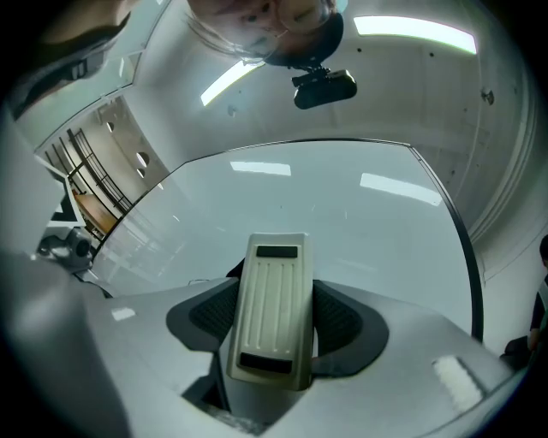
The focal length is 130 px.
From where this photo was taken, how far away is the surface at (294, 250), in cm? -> 9.8
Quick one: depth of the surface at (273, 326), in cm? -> 6.5
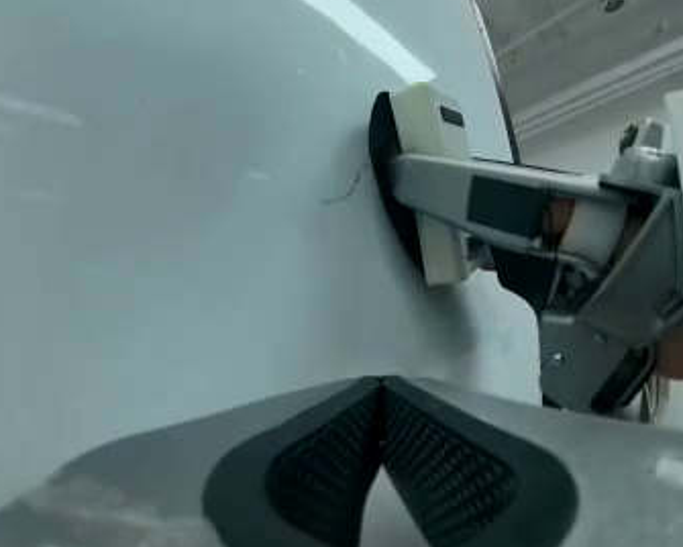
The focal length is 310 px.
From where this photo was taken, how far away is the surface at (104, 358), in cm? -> 8.7
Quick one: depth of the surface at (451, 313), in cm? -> 19.5
